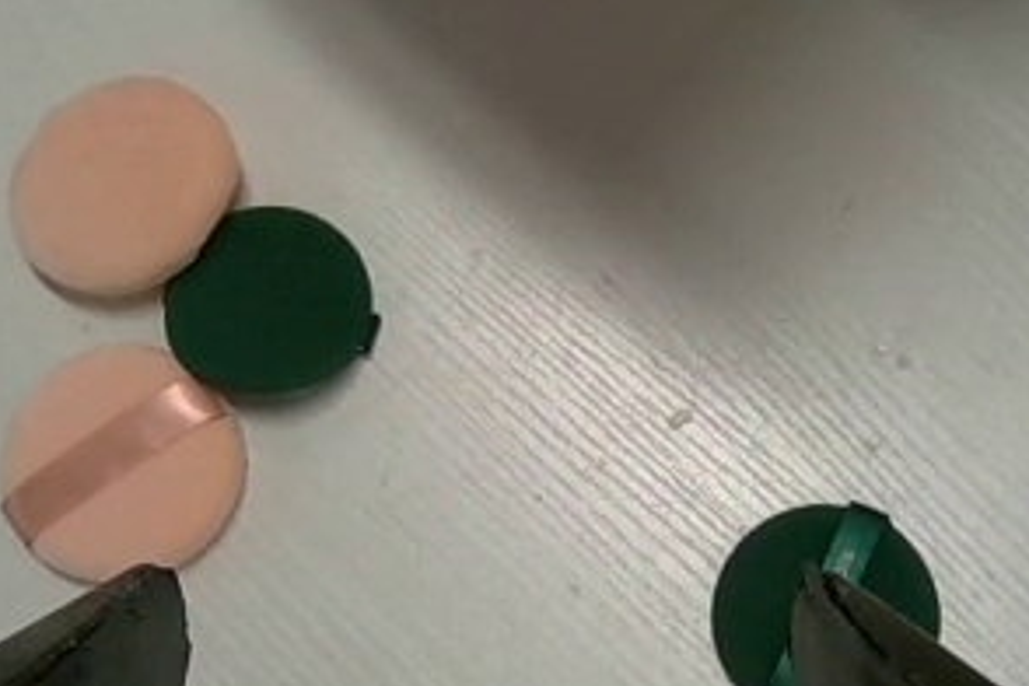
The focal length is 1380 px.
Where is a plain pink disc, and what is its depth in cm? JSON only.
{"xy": [127, 176], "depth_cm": 34.4}
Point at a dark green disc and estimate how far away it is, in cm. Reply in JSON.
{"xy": [267, 316], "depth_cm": 33.7}
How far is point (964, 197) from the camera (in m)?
0.342
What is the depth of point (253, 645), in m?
0.329
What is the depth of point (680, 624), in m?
0.325
